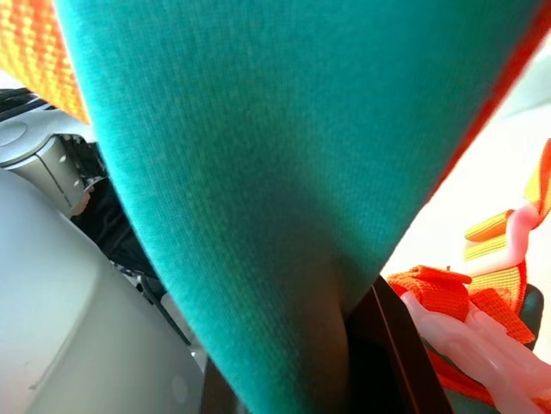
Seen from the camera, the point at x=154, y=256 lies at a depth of 5.4 centimeters.
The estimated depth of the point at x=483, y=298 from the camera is 11.8 centimeters.
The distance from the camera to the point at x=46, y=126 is 27.3 centimeters.
